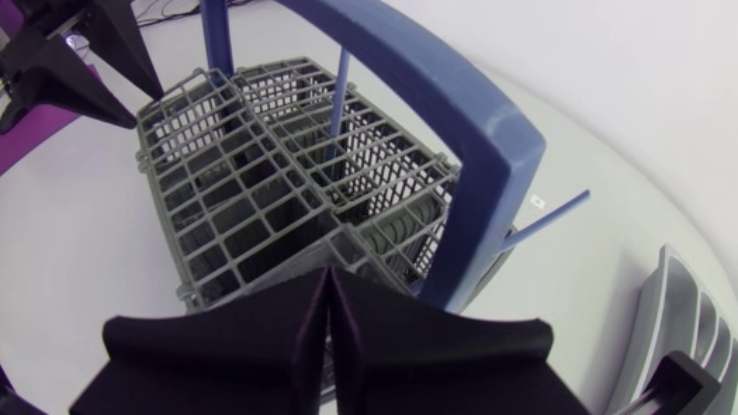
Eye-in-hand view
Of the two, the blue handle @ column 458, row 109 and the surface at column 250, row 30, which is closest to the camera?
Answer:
The blue handle @ column 458, row 109 is the nearer one.
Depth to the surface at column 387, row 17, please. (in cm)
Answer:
Looks like 6.7 cm.
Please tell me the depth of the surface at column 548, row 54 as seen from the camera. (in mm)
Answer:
I'd estimate 452 mm.
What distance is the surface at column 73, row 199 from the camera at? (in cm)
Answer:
It's about 25.7 cm away.
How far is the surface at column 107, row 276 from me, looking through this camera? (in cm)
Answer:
Around 21.7 cm.
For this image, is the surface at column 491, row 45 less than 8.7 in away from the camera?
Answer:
no
